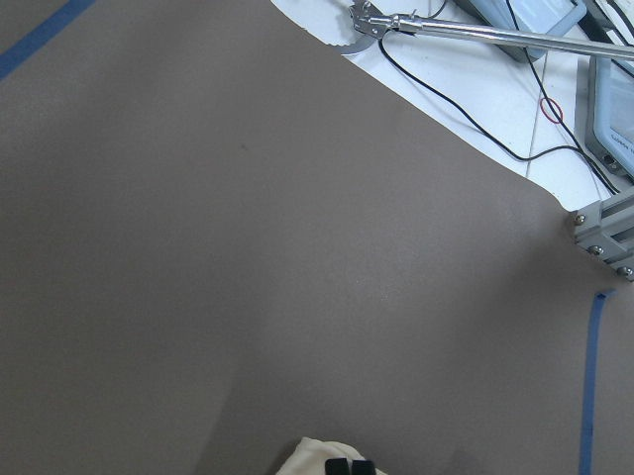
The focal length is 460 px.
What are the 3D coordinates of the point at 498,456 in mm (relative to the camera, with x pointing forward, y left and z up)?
(263, -103, -124)

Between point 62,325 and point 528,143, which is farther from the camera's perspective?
point 528,143

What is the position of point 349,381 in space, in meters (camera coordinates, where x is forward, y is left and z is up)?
(0.242, -0.017, -0.074)

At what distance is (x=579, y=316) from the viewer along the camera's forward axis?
0.336 m

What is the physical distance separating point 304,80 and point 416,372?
0.657 ft

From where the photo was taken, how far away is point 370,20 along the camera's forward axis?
505mm

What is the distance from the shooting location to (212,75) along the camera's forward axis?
28.0cm

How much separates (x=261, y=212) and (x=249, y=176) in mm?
23

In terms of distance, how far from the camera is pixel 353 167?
29.9 centimetres

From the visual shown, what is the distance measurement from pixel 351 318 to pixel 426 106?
1.128 feet

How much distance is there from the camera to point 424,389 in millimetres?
259

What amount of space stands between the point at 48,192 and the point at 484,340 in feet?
0.848

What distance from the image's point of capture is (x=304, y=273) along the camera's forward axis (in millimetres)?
255

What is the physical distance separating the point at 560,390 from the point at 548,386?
0.034 feet

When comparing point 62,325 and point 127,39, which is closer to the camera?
point 62,325

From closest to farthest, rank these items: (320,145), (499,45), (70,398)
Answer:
(70,398) → (320,145) → (499,45)

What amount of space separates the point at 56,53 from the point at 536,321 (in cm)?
33.5

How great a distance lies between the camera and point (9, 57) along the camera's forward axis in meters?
0.232

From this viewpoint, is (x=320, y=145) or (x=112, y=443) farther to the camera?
(x=320, y=145)

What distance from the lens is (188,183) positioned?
247 millimetres

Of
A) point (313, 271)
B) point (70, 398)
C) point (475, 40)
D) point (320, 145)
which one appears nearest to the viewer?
point (70, 398)

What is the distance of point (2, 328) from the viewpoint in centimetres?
18.8

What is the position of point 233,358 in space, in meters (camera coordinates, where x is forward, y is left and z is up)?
(0.222, 0.041, -0.057)
